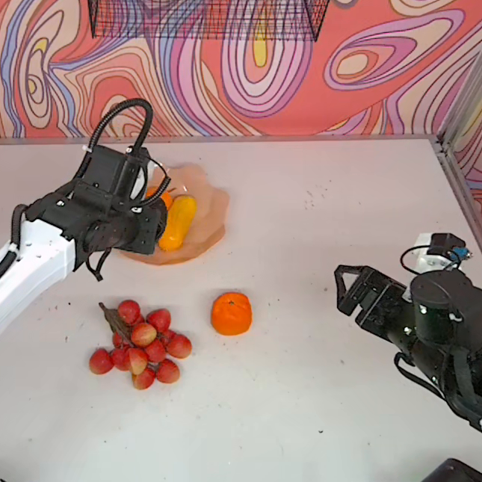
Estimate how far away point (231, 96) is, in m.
1.203
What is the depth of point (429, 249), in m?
0.657
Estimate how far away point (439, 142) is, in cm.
127.3
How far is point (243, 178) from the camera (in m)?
1.176
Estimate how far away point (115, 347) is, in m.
0.899
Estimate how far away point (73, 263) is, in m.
0.597
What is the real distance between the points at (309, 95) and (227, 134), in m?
0.204
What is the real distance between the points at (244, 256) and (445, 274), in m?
0.509
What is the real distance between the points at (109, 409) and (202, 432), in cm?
14.9
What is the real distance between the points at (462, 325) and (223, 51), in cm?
74.5
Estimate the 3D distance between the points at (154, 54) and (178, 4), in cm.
12.5
